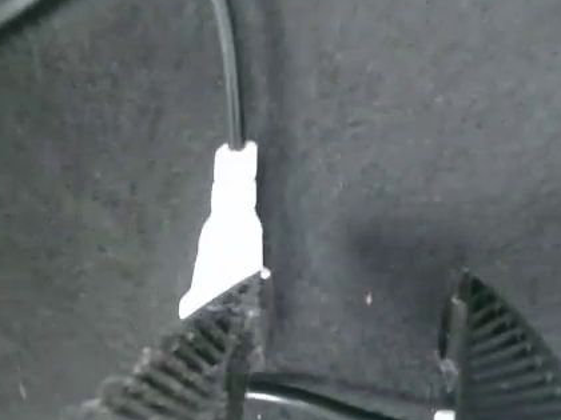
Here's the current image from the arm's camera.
Q1. Which of these is closer to the viewer: the point at (48,348) or the point at (199,26)?
A1. the point at (199,26)

Q2. Which of these is closer to the viewer: the point at (242,242) or the point at (215,387)?
A2. the point at (215,387)

Q3. Which of these is closer to the viewer: the point at (502,172) or the point at (522,408)?
A3. the point at (522,408)

Q4. What's the z-distance of the point at (12,307) from the camera? No need to be exact.
A4. 16 centimetres

Q5. Tell me how far it is between the point at (502,172) and the point at (12,307). No need to be exact.
A5. 13 centimetres

Q6. How far is the point at (522,408) located from the point at (48,348)? No need to be exact.
A6. 13 centimetres

Q7. Report the point-to-point distance between the point at (199,26) and the point at (242,242). No need to be exact.
A7. 5 centimetres

